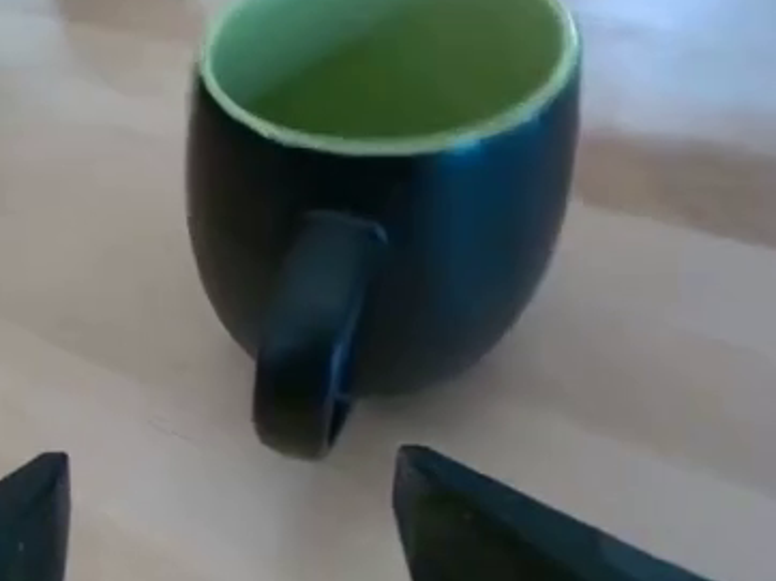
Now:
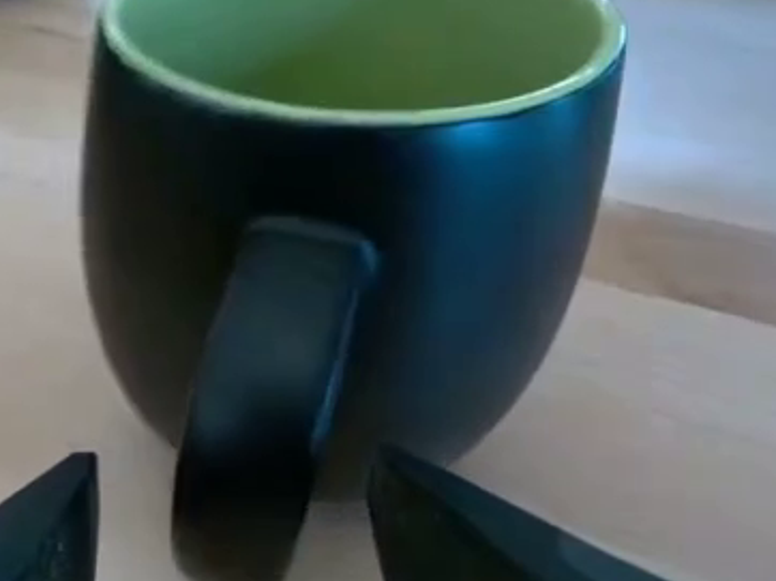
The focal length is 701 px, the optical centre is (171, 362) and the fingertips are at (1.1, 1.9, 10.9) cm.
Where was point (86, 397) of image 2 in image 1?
[195, 322]
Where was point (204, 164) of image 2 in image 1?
[270, 171]
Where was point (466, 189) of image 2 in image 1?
[453, 193]
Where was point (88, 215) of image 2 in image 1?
[191, 192]
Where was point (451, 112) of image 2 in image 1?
[445, 138]
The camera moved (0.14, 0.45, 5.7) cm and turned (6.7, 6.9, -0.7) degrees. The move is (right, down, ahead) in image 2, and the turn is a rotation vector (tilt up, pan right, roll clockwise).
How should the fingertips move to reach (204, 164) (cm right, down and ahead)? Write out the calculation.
In image 1: (270, 171)
Lens distortion: small
Without the rotation = (270, 171) rotated by (-6.7, -6.9, 0.7) degrees = (185, 259)
Shift in y = 259 - 164 = 95 px
Pixels from centre = 259 - 362 = -103 px
Depth = (focal length * move down - pixels from centre * move ahead) / shift = (701 * 0.45 - (-103) * 5.7) / 95 = (315.45 - (-587.1)) / 95 = 902.55 / 95 = 9.5 cm
Right of the camera = (x - centre x) * depth / focal length = (204 - 171) * 9.5 / 701 = 0.4 cm
Down from the camera = (y - centre y) * depth / focal length = (164 - 362) * 9.5 / 701 = -2.7 cm
From the fingertips = (right, down, depth) - fingertips = (0.4, -2.7, 9.5) - (1.1, 1.9, 10.9) = (-0.7, -4.6, -1.4) cm
Between the fingers? no
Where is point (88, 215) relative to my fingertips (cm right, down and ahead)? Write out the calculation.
In image 1: (191, 192)
Lens distortion: small
Without the rotation = (191, 192) rotated by (-6.7, -6.9, 0.7) degrees = (108, 276)
Shift in y = 276 - 215 = 61 px
Pixels from centre = 276 - 362 = -86 px
Depth = (focal length * move down - pixels from centre * move ahead) / shift = (701 * 0.45 - (-86) * 5.7) / 61 = (315.45 - (-490.2)) / 61 = 805.65 / 61 = 13.2 cm
Right of the camera = (x - centre x) * depth / focal length = (88 - 171) * 13.2 / 701 = -1.6 cm
Down from the camera = (y - centre y) * depth / focal length = (215 - 362) * 13.2 / 701 = -2.8 cm
From the fingertips = (right, down, depth) - fingertips = (-1.6, -2.8, 13.2) - (1.1, 1.9, 10.9) = (-2.7, -4.7, 2.3) cm
Between the fingers? no
